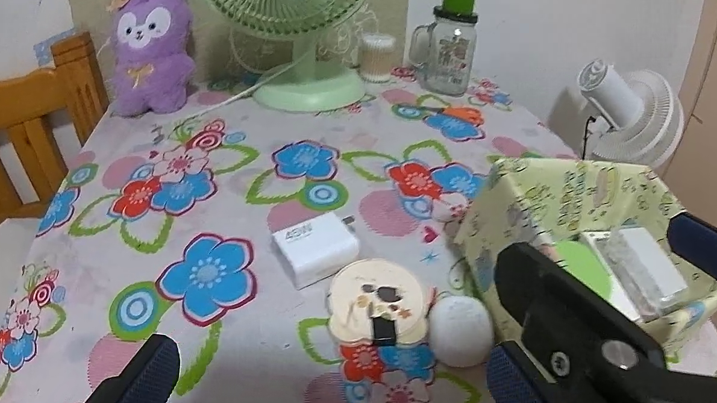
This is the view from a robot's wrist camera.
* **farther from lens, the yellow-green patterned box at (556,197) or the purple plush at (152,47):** purple plush
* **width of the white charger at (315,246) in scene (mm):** 58
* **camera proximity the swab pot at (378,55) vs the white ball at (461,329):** white ball
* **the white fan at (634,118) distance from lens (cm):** 59.1
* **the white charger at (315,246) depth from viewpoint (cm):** 28.1
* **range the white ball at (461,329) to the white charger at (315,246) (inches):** 4.9
